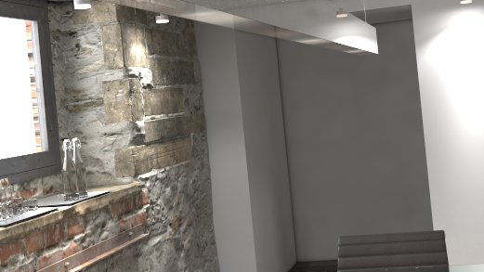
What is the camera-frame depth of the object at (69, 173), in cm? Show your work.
Edge pixels: (67, 138), (72, 200)
Real span across the line of sight ~ 30.4 cm
Span in pixels = sqrt((72 - 67)**2 + (200 - 138)**2) = 62 px
Focal length ~ 820 px
Depth = focal length * real span / span in pixels = 820 * 30.4 / 62 = 402.1 cm
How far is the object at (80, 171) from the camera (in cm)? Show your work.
Edge pixels: (77, 137), (81, 196)
Real span across the line of sight ~ 30.1 cm
Span in pixels = sqrt((81 - 77)**2 + (196 - 137)**2) = 59 px
Depth = focal length * real span / span in pixels = 820 * 30.1 / 59 = 418.3 cm
